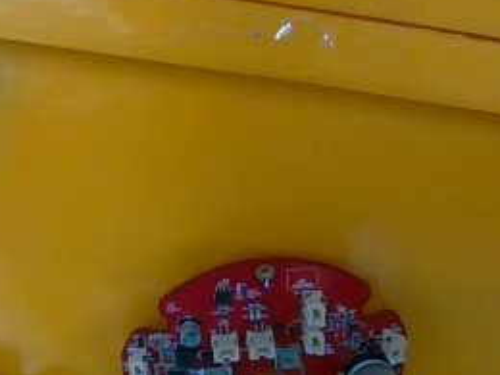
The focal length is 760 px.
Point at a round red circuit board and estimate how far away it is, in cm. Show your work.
Position in the image: (212, 343)
Edge pixels: (124, 367), (402, 367)
Size in pixels = 402 − 124 = 278 px
True size ≈ 9.1 cm
Depth = focal length × true size ÷ size in pixels = 760 × 9.1 ÷ 278 = 24.9 cm
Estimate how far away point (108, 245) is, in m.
0.242
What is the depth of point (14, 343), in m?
0.252
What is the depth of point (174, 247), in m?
0.243
